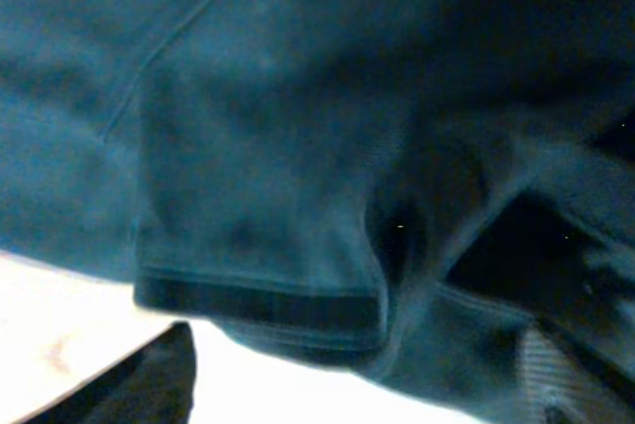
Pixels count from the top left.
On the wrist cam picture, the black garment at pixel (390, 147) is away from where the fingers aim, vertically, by 0.026 metres up.
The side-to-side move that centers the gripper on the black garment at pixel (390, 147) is 0.010 metres right.
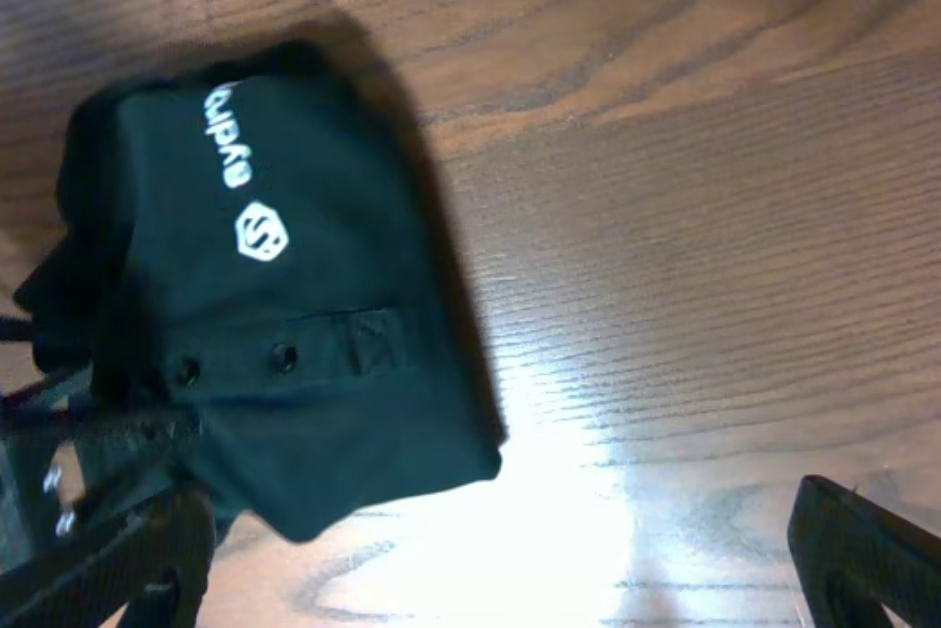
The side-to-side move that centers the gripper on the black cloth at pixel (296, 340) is 0.086 metres left.
